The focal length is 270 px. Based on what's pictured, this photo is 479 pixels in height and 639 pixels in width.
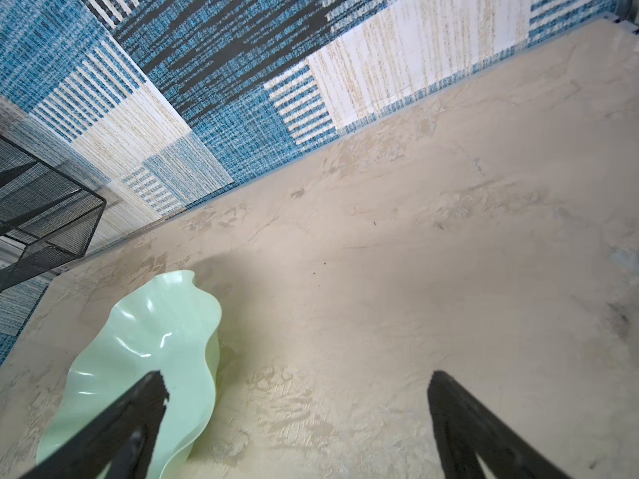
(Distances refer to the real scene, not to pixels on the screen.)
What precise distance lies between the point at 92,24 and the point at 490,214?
504 millimetres

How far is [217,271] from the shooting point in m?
0.376

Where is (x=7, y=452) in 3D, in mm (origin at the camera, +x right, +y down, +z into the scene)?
(-474, 303, 372)

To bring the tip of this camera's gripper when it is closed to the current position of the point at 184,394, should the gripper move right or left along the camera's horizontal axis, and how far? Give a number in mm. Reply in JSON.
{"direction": "left", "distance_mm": 139}

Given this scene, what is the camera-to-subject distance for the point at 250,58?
358mm

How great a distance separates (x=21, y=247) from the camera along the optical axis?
1.962ft

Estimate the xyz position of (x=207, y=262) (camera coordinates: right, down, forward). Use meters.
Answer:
(-0.171, 0.033, 0.397)

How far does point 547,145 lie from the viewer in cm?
26.7

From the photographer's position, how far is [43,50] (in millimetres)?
332

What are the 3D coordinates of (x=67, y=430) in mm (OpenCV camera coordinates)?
(-270, 191, 267)

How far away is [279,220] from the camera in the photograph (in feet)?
1.231

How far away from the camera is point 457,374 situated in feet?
0.667

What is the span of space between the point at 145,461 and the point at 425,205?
0.920 ft

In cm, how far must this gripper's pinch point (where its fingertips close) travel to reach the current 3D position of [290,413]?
16.9

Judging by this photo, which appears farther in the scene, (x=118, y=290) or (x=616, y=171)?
(x=118, y=290)

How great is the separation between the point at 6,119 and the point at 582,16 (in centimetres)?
82.6

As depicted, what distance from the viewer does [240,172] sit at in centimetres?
49.3

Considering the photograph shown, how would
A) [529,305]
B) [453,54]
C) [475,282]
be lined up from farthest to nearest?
1. [453,54]
2. [475,282]
3. [529,305]

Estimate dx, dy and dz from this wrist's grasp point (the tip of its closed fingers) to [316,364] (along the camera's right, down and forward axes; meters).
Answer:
(0.005, 0.057, 0.153)

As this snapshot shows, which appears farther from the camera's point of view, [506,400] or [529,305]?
[529,305]

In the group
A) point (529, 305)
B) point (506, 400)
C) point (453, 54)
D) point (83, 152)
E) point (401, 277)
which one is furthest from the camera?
point (83, 152)

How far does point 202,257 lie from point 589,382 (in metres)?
0.421

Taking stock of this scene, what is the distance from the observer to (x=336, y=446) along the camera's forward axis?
0.686 feet

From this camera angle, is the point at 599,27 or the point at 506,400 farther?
the point at 599,27

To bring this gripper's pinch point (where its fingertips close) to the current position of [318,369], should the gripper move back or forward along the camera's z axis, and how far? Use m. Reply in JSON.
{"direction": "forward", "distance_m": 0.150}

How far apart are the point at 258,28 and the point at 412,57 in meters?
0.204

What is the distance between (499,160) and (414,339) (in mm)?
185
